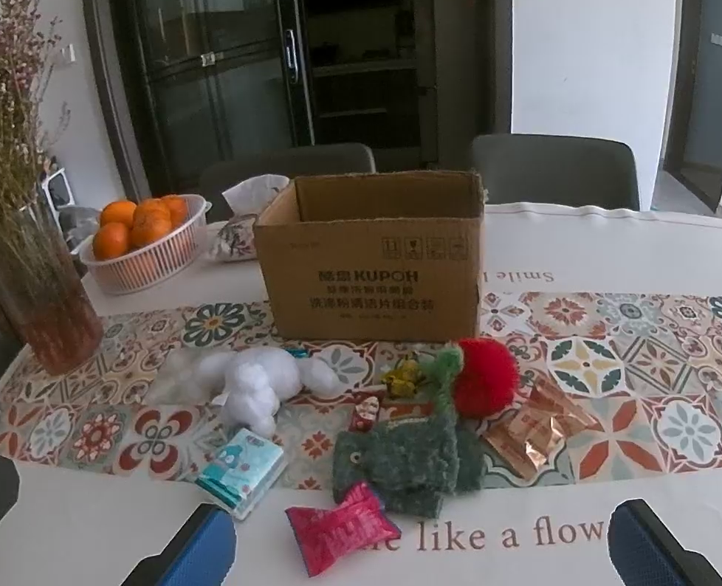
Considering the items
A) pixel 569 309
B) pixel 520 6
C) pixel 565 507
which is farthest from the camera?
pixel 520 6

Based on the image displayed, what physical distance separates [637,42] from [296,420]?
164.3cm

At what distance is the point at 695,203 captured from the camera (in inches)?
101.43

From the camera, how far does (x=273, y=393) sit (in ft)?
1.386

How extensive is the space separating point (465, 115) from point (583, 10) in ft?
2.129

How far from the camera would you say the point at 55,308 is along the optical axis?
1.759 feet

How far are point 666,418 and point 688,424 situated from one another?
26 millimetres

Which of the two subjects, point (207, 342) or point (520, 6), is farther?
point (520, 6)

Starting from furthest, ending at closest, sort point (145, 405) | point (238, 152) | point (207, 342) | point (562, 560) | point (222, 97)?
point (238, 152)
point (222, 97)
point (207, 342)
point (145, 405)
point (562, 560)

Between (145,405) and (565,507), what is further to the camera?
(145,405)

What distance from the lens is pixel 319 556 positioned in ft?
0.964

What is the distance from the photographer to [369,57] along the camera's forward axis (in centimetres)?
317.2

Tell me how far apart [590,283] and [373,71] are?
312.0 cm

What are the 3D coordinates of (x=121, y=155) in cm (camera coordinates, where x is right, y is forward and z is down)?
(-102.4, 169.3, -62.0)

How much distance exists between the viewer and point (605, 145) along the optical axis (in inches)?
32.20

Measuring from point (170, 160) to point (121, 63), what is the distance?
0.514 meters

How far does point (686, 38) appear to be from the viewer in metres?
2.608

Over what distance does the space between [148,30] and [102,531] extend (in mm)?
1865

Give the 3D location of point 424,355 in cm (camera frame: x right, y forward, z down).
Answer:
(6.2, 44.5, 6.2)

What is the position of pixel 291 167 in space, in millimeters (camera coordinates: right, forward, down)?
(-139, 867, -247)

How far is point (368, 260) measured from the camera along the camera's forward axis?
1.489ft

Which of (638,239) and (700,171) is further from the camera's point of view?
(700,171)

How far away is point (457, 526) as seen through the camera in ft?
1.033
